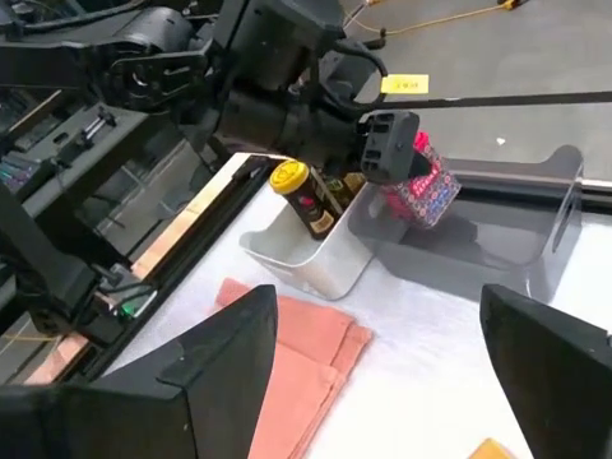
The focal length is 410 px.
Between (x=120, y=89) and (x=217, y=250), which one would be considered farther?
(x=217, y=250)

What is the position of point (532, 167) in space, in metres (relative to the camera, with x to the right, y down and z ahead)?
(0.233, -0.064, 0.404)

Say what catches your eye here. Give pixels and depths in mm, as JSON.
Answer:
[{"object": "yellow-lidded dark jar", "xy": [305, 198], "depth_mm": 503}, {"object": "bin", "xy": [471, 245], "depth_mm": 425}]

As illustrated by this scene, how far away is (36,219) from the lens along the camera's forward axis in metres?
0.870

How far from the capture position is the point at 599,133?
147.2cm

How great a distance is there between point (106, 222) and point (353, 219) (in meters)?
3.016

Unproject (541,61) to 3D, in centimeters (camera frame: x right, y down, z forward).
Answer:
(117.7, -84.0, 195.2)

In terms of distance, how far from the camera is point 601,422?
0.194ft

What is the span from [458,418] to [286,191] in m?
0.302

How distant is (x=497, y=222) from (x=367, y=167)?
189 millimetres

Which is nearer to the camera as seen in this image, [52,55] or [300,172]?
[52,55]

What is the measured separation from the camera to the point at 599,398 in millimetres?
59

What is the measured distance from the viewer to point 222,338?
0.074 metres

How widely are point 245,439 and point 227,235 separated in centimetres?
62.9

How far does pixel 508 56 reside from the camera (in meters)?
2.131

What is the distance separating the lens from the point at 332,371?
0.400 m

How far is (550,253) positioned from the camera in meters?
0.306

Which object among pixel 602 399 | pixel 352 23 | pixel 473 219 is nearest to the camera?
pixel 602 399
